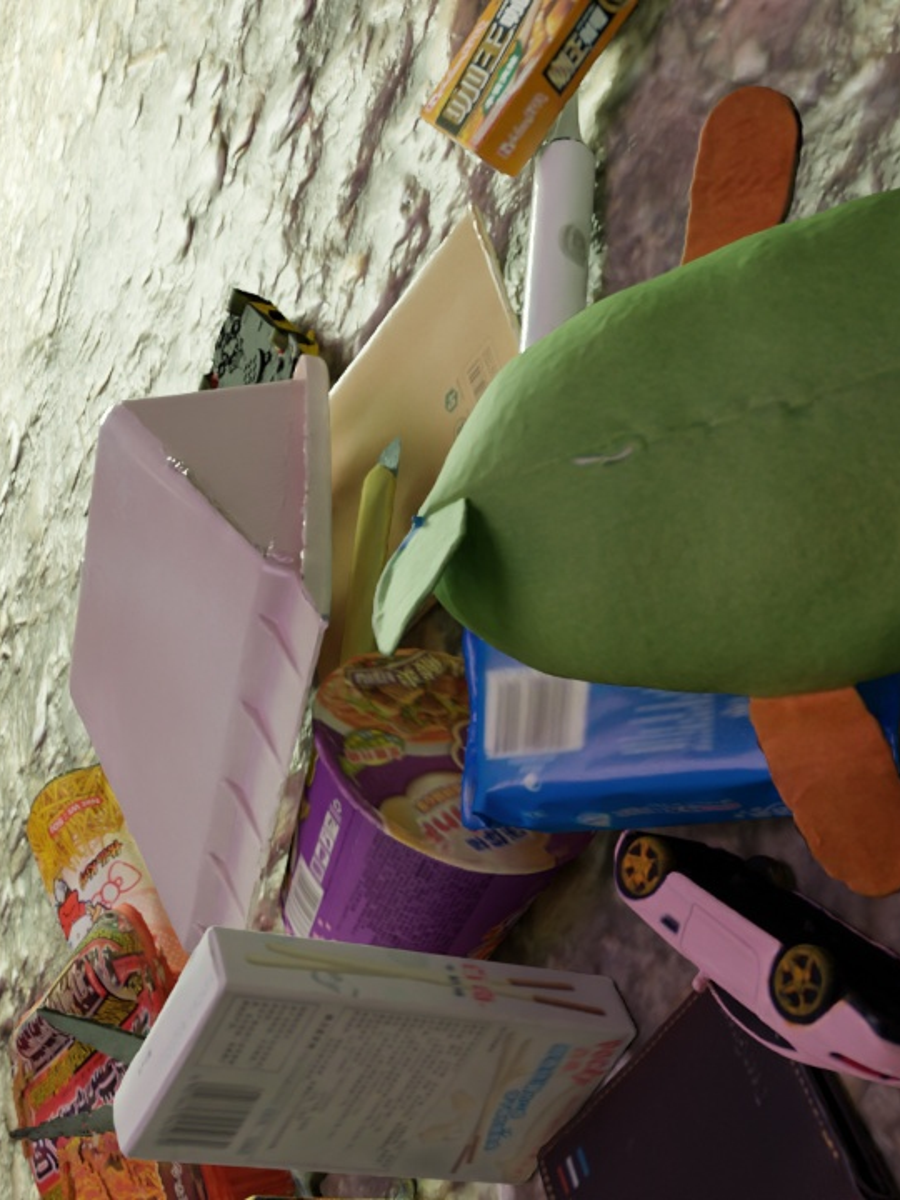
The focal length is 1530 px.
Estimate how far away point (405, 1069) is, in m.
0.495
